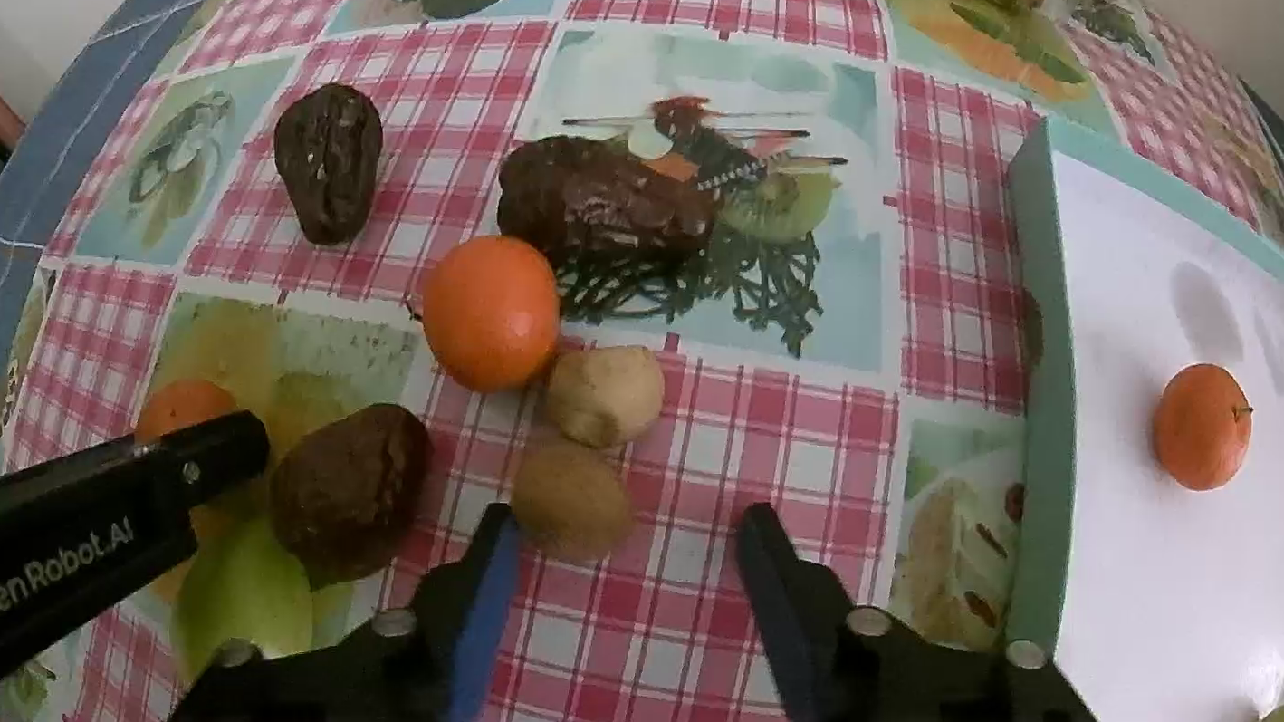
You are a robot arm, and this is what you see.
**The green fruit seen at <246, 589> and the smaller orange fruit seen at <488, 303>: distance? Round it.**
About 9 centimeters.

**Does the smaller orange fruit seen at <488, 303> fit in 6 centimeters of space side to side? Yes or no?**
Yes.

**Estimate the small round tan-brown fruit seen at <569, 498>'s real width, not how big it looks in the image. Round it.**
About 2 centimeters.

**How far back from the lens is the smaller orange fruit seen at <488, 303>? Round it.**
About 11 centimeters.

